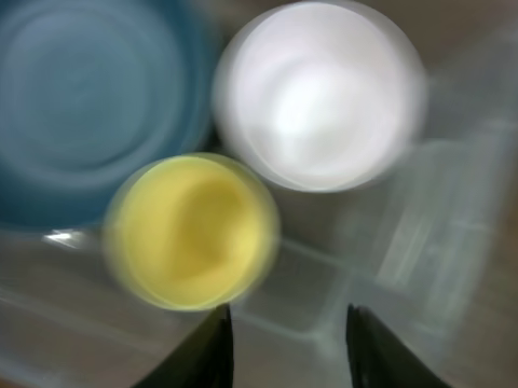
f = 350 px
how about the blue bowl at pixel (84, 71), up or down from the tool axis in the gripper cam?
up

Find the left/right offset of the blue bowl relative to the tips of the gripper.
left: 15.6 centimeters

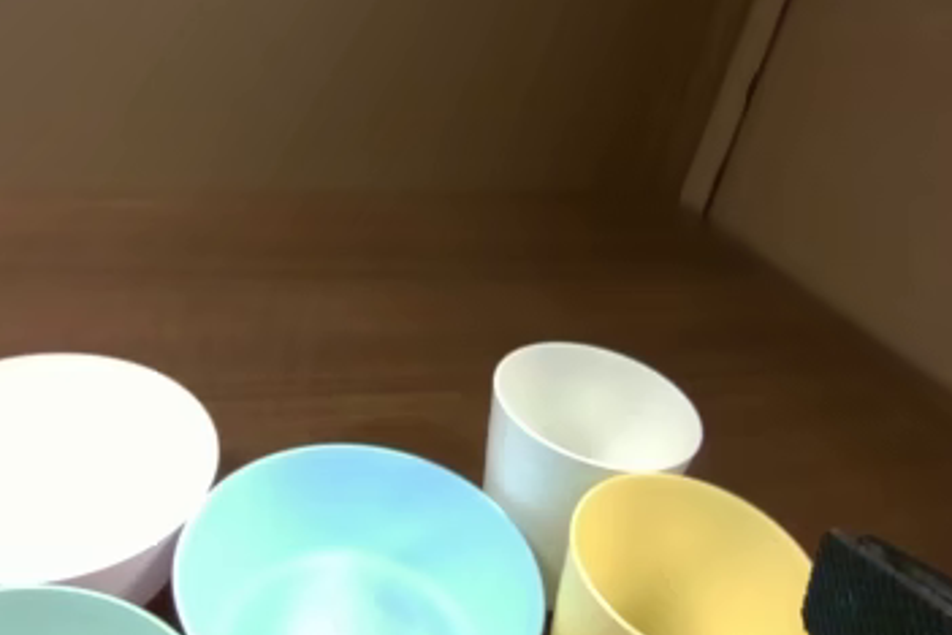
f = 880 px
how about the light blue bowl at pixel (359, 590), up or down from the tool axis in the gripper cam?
down

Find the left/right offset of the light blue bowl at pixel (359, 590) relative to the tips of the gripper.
left: 2.0 centimeters

